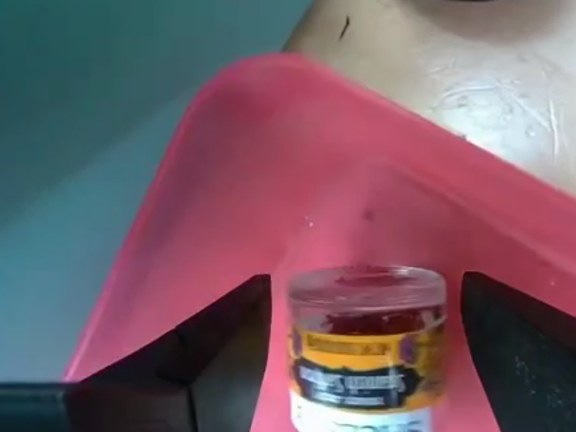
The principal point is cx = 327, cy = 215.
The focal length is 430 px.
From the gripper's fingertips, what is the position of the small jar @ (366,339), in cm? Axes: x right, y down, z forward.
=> [-0.1, 0.8, -1.4]
